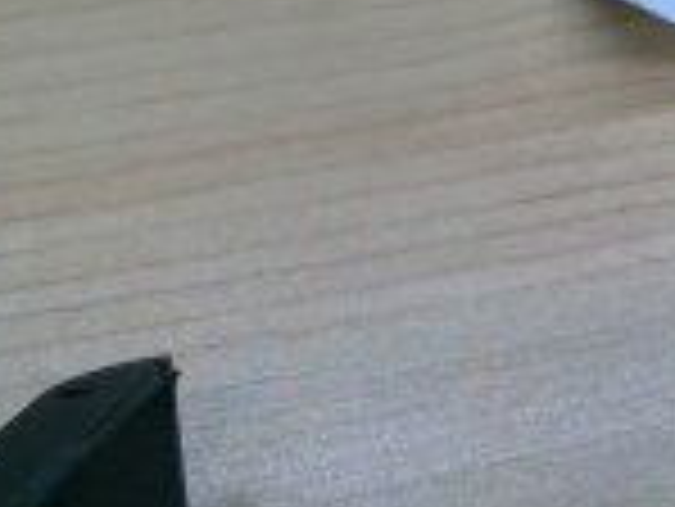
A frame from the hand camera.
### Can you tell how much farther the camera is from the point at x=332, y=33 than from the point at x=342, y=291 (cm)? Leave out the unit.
2.5

